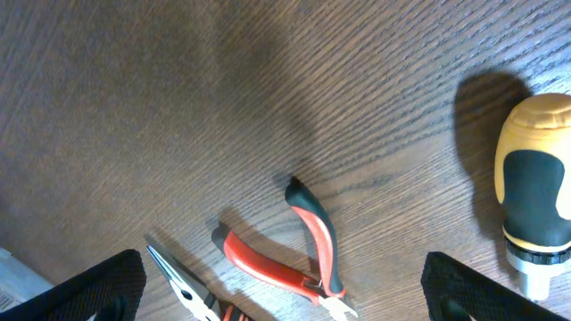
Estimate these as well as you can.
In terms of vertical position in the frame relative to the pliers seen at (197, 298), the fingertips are further up.
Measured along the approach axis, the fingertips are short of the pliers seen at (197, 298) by 7.4 cm.
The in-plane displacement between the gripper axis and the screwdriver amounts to 9.6 cm right and 1.8 cm up.
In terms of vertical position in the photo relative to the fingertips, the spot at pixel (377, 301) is further down.
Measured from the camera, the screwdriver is 11.0 cm away.
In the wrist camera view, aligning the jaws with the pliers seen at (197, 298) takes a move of 6.2 cm left and 10.5 cm down.
